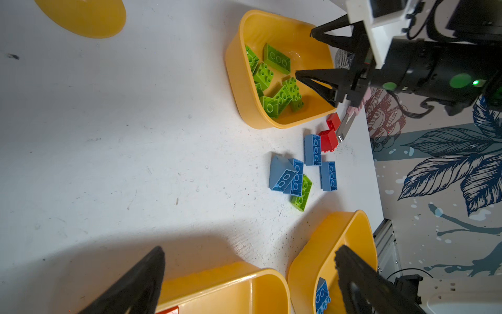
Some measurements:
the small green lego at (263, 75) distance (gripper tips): 272 mm
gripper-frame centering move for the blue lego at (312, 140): right: 143 mm, down: 64 mm
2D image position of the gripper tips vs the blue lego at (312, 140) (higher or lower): lower
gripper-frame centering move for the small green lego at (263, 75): right: 27 mm, up: 63 mm
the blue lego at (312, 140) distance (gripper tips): 338 mm
